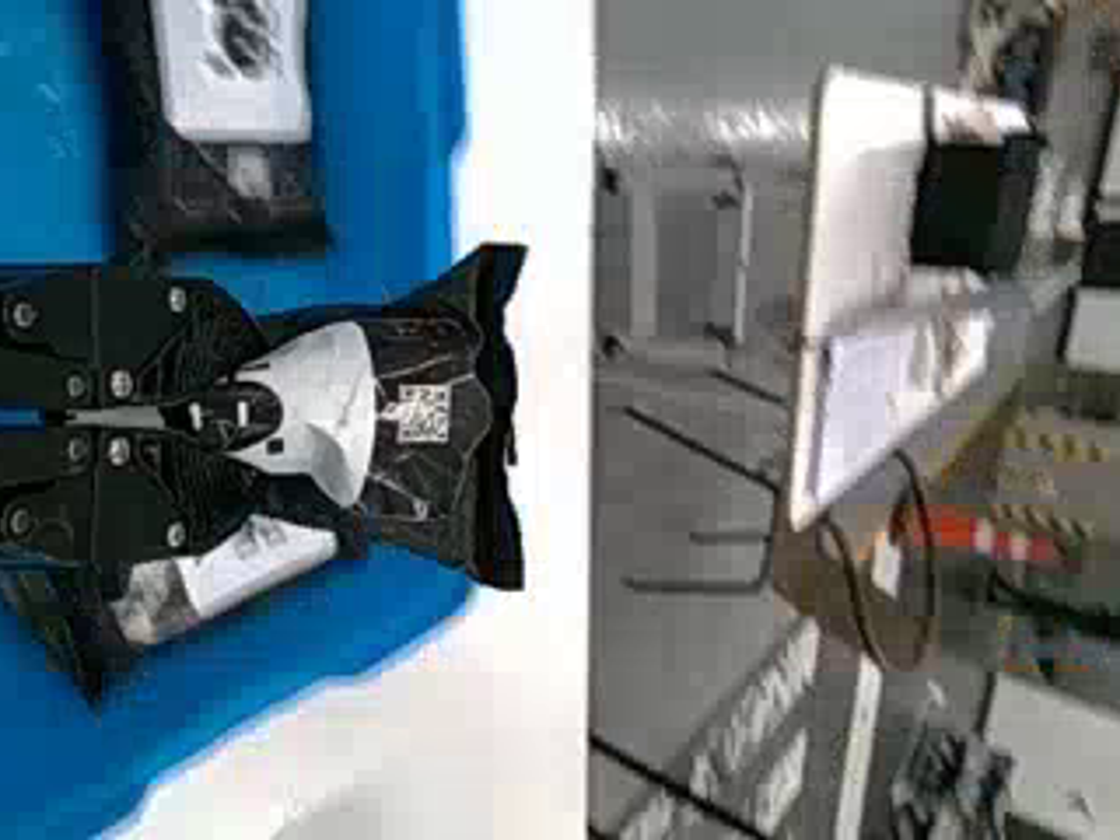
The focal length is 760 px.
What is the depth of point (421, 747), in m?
0.463
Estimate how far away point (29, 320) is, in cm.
13.6
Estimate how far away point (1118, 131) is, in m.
7.795
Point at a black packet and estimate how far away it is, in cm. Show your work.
Position in the image: (215, 183)
Opposite edges: (113, 133), (309, 120)
Span in the image = sqrt((309 - 113)**2 + (133 - 120)**2) = 196 px
Real span ~ 6.8 cm
Distance from the camera = focal length * real span / span in the image = 760 * 6.8 / 196 = 26.4 cm
